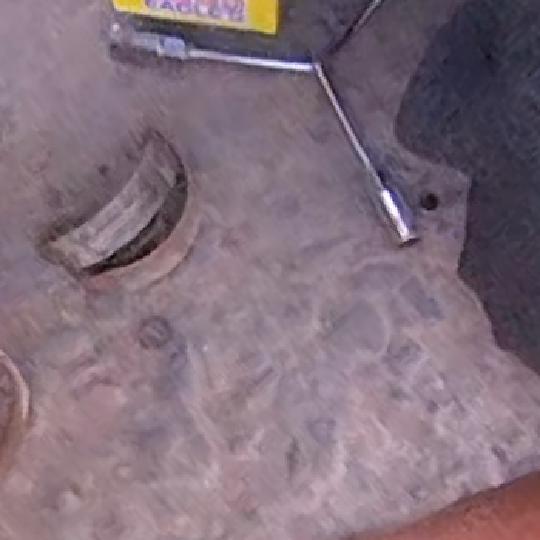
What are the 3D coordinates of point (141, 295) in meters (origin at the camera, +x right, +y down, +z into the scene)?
(-0.078, 0.016, 0.619)

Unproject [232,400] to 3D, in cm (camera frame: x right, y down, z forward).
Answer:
(-2.2, 7.6, 59.1)

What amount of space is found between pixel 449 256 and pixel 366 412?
113 millimetres

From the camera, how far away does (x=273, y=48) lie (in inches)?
26.61

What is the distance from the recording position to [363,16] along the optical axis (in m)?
0.699

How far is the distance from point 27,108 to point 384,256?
0.253 m

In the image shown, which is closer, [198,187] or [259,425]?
[259,425]

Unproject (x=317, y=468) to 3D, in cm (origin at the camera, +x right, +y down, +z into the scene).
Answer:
(2.7, 11.3, 57.3)

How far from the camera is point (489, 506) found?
322mm

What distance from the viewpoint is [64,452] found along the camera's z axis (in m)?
0.578

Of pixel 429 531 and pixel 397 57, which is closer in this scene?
pixel 429 531

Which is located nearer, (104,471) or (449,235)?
(104,471)

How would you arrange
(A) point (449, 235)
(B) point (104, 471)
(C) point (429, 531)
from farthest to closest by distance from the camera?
(A) point (449, 235), (B) point (104, 471), (C) point (429, 531)

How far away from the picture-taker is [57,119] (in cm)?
68.0

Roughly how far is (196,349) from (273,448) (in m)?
0.076

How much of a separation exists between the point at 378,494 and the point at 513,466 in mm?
78

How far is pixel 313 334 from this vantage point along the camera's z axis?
60.6 centimetres

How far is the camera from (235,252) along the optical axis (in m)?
0.630

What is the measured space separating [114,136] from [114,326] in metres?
0.133

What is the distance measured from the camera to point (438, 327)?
1.998 ft

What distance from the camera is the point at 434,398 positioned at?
0.594m

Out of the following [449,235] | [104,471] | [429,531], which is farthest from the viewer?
[449,235]

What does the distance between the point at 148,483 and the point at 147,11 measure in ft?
0.963
